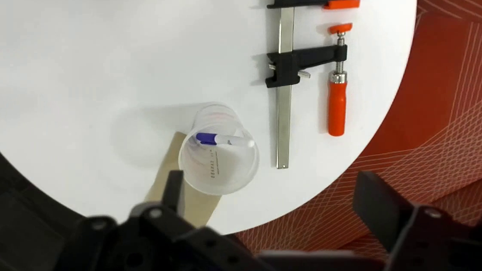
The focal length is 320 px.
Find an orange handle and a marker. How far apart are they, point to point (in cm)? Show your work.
Orange handle: at (337, 88), depth ≈ 43.3 cm
Marker: at (213, 139), depth ≈ 41.1 cm
Gap across the image ≈ 18.5 cm
Depth gap = 43.3 - 41.1 = 2.2 cm
Straight-line distance = sqrt(gap across the image^2 + depth gap^2) = sqrt(18.5^2 + 2.2^2) = 18.6 cm
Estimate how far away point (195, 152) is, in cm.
43.1
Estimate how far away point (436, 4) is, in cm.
71.5
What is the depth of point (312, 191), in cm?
52.9
